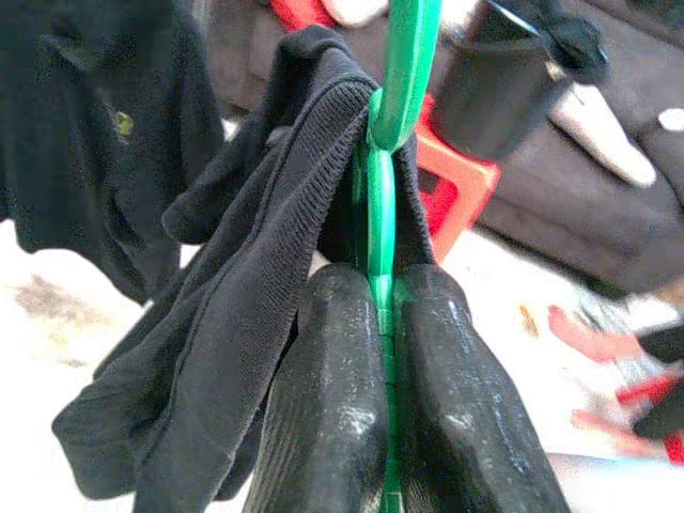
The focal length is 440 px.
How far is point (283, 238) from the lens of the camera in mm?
101

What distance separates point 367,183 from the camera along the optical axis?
3.76 inches

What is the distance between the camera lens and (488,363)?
63 mm

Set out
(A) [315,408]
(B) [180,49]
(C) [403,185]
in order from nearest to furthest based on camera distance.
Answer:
(A) [315,408], (C) [403,185], (B) [180,49]

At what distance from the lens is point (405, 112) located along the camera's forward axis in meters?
0.075

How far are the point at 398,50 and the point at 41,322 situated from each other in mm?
944

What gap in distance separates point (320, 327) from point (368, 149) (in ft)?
0.131

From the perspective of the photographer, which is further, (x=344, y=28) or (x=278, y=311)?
(x=344, y=28)

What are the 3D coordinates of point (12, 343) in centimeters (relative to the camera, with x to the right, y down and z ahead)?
(-59.7, 14.9, 76.3)

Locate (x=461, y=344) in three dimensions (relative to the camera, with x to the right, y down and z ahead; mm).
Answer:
(17, 13, 64)

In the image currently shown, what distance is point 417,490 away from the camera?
0.199ft

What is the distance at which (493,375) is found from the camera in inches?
2.41

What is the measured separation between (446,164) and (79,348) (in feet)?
2.701

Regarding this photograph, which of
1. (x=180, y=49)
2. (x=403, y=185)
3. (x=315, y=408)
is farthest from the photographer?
(x=180, y=49)

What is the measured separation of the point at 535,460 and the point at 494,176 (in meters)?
0.973

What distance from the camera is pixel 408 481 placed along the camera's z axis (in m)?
0.064

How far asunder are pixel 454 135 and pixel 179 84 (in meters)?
0.658

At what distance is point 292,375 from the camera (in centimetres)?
6.3

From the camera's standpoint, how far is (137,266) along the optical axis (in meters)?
0.596

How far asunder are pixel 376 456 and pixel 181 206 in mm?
298

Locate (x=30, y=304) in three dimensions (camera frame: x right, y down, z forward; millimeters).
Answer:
(-601, 83, 811)

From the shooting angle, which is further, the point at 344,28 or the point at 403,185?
the point at 344,28
